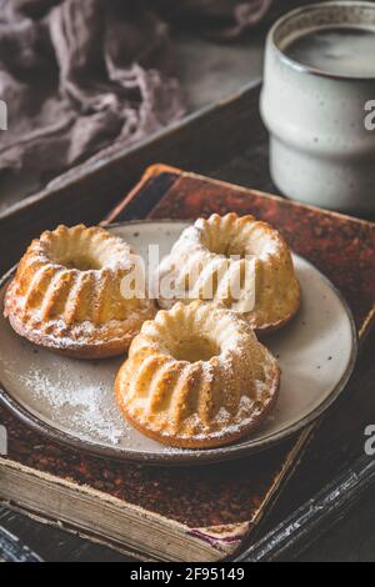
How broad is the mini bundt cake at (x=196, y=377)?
0.074 metres
